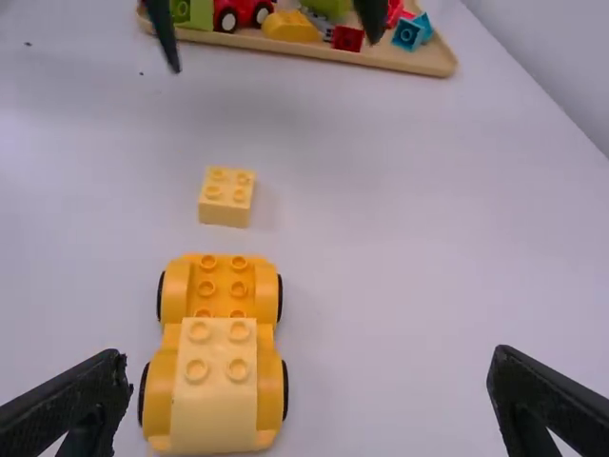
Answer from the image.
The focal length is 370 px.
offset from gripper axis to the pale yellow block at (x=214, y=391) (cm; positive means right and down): -3.6, 4.5
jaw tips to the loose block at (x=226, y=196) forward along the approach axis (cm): 15.2
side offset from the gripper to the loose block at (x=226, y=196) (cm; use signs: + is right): -5.1
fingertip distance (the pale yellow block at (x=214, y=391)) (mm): 66
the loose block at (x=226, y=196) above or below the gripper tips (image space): above
